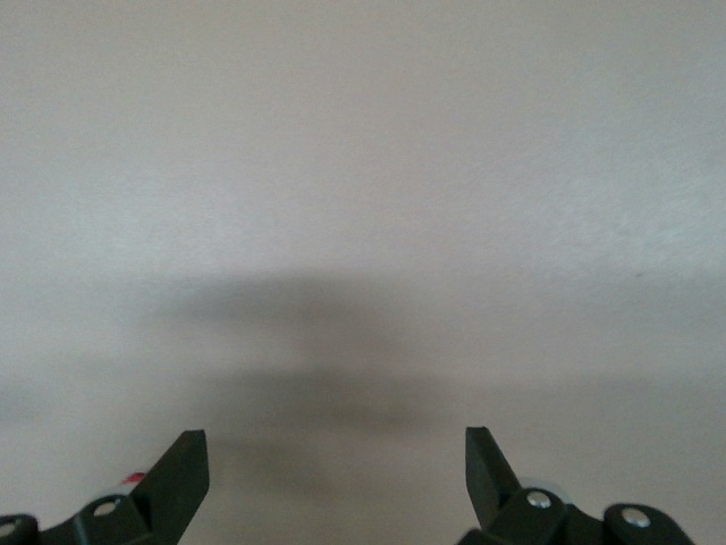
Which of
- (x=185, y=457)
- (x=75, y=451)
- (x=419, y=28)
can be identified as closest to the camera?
(x=185, y=457)

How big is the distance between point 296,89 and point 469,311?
0.595ft

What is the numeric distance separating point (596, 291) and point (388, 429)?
0.155 metres

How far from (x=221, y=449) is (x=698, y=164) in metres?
0.349

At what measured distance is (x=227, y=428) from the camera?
0.305 metres

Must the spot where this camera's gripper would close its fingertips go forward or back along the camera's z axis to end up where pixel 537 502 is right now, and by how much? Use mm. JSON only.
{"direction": "back", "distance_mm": 63}

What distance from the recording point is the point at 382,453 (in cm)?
28.6

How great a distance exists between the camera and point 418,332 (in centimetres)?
28.0

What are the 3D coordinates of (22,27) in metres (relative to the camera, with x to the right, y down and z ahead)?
(-0.250, -0.179, 0.318)

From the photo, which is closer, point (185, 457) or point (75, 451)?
point (185, 457)

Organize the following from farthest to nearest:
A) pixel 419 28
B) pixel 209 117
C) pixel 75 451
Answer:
pixel 75 451 → pixel 209 117 → pixel 419 28

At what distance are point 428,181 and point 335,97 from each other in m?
0.081

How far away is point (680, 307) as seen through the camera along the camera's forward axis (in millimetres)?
253

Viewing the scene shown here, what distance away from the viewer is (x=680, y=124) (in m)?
0.248

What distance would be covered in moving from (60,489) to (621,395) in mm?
402

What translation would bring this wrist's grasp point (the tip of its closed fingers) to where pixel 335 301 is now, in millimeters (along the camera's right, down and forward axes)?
(-9, -42, 124)

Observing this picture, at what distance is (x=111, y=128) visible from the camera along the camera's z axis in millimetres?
310

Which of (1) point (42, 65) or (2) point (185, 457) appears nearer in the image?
(2) point (185, 457)

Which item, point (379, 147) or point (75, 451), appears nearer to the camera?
point (379, 147)

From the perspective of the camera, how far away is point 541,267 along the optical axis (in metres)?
0.265

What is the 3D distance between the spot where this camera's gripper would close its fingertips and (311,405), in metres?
0.135

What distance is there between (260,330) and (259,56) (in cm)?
18.3

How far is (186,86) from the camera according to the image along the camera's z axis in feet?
0.979

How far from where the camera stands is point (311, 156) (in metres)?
0.286

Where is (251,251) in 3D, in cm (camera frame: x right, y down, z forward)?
(-7.7, -1.5, 29.6)

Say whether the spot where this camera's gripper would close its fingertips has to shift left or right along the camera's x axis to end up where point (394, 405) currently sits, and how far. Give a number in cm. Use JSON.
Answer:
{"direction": "right", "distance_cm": 2.9}

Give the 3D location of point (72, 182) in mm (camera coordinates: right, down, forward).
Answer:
(-215, -67, 317)
